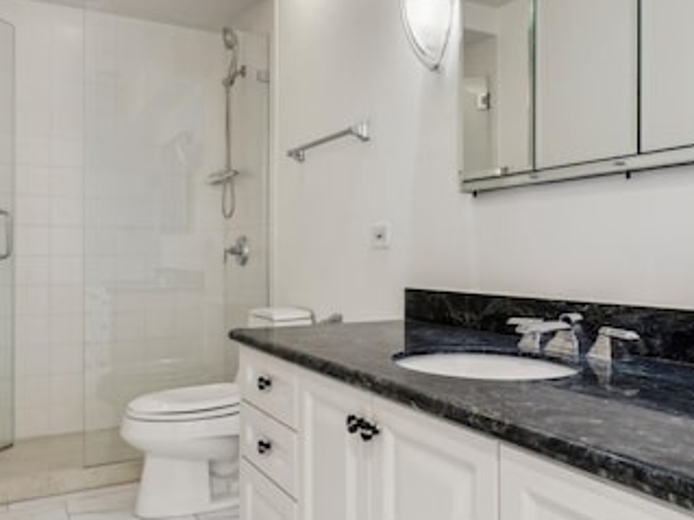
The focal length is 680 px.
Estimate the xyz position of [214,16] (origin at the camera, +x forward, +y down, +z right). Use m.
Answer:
(3.61, -1.23, -0.65)

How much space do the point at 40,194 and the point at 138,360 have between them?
101 cm

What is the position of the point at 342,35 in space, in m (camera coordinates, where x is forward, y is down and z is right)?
(2.63, -0.84, -0.01)

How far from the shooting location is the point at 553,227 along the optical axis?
5.25ft

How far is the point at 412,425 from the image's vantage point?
1.08m

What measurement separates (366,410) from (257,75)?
7.94 ft

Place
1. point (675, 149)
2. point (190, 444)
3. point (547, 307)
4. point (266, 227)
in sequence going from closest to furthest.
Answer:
point (675, 149), point (547, 307), point (190, 444), point (266, 227)

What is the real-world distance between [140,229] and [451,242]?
1868 mm

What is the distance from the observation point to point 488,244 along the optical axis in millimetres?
1829

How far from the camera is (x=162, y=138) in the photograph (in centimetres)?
339

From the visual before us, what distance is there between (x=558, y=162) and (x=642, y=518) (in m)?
1.06

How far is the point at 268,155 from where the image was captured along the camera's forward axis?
329 centimetres

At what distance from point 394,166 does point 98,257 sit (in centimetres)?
165

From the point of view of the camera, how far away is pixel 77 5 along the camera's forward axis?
3.59m

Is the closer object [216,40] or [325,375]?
[325,375]

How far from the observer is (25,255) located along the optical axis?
3538 mm

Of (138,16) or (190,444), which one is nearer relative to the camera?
(190,444)

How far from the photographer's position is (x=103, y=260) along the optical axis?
3.26 metres

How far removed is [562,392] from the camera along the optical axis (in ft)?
3.25

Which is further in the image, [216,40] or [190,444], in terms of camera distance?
[216,40]

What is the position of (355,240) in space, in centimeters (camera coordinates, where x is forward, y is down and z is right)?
(252, -7, 4)

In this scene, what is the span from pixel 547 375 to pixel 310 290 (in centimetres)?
167

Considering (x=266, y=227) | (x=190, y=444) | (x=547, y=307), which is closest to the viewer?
(x=547, y=307)
